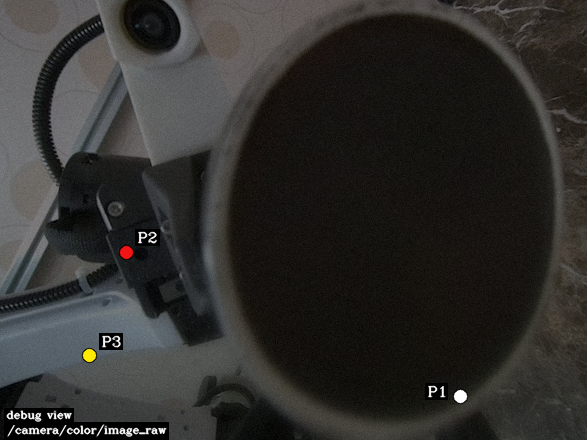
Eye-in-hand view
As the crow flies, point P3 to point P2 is 0.163 meters.
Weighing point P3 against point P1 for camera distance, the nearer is point P1.
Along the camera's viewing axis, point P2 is 0.189 meters out.
